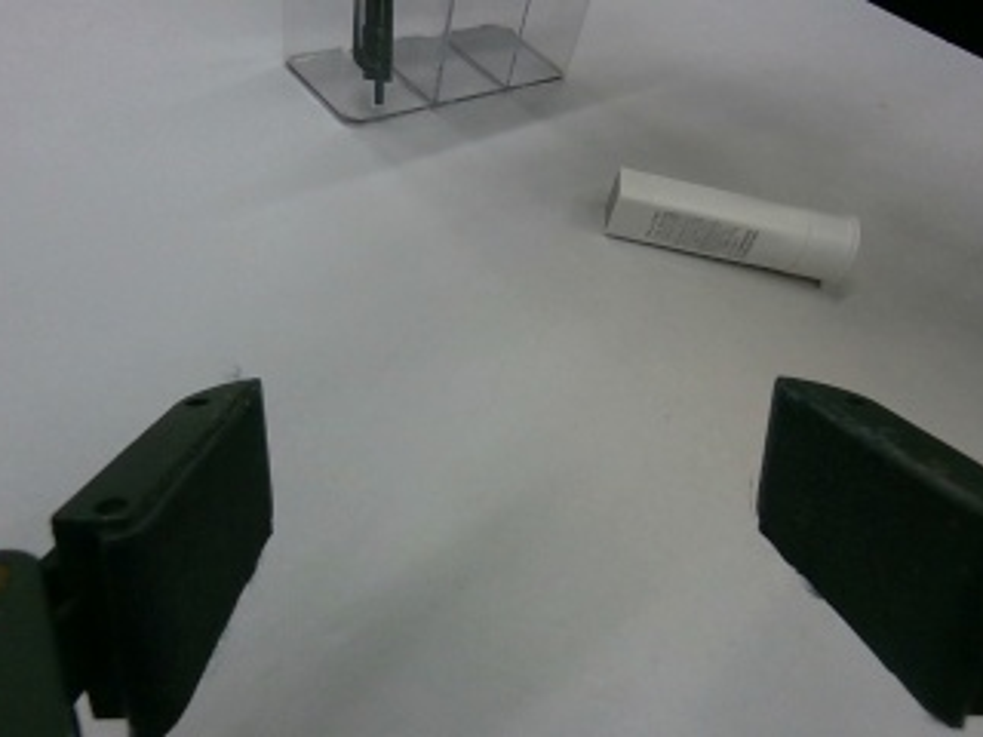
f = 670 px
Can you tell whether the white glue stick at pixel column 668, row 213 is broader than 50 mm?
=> no
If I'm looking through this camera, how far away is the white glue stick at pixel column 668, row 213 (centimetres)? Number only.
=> 24.2
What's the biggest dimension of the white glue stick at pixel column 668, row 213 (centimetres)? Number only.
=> 9.1
